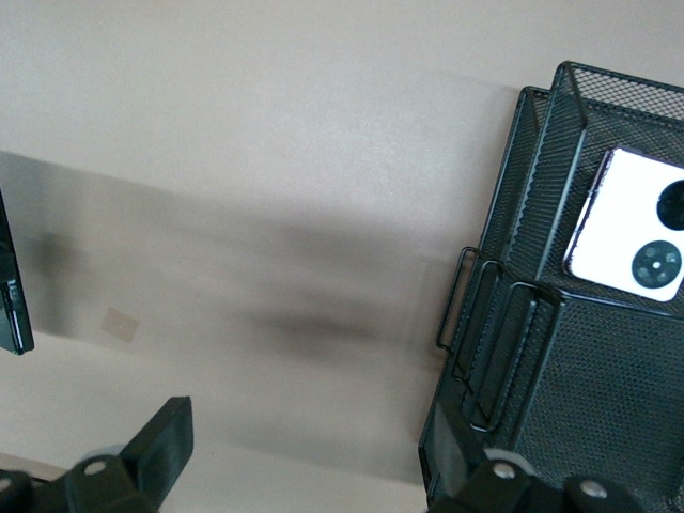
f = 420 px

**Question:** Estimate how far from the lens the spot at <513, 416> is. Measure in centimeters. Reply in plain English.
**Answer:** Depth: 22.3 cm.

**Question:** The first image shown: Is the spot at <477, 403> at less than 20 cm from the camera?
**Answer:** No

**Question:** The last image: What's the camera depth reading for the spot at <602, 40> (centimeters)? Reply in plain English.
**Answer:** Depth: 32.1 cm.

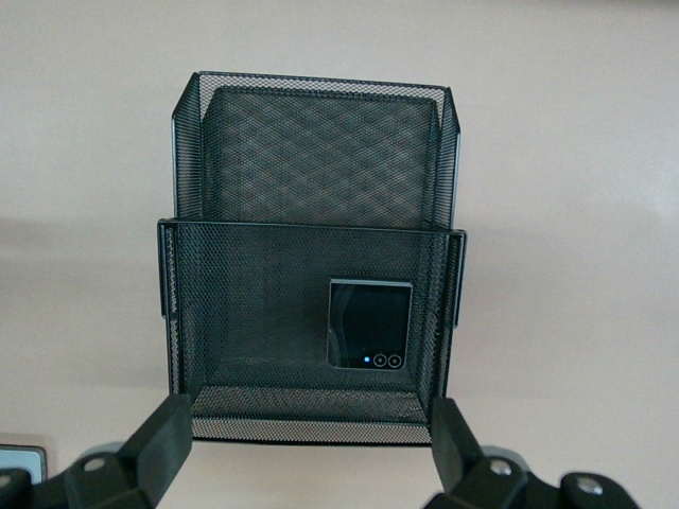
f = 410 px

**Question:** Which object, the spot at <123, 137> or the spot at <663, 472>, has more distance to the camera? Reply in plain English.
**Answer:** The spot at <663, 472>.

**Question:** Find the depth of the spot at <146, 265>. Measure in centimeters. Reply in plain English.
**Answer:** 49.1 cm.

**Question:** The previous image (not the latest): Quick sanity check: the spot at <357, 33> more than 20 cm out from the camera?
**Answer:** Yes

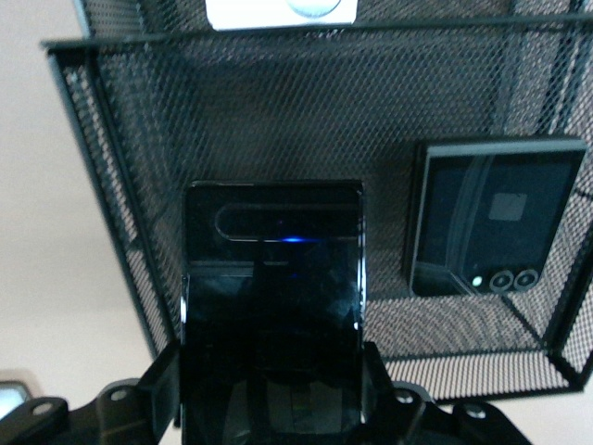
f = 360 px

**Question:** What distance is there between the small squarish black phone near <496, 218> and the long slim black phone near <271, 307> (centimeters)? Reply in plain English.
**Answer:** About 11.7 cm.

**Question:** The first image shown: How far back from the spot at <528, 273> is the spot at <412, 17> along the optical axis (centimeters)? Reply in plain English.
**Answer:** The spot at <412, 17> sits 8.3 cm further back.

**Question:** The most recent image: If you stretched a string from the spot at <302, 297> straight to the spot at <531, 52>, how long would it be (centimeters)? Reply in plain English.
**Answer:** They're about 23.9 cm apart.

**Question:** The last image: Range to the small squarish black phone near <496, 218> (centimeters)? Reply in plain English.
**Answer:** It's roughly 17.3 cm from the lens.

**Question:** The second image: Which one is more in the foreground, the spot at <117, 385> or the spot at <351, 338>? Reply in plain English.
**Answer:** The spot at <351, 338>, it seems.

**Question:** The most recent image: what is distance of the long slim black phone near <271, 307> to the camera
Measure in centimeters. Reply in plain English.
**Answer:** Depth: 14.2 cm.

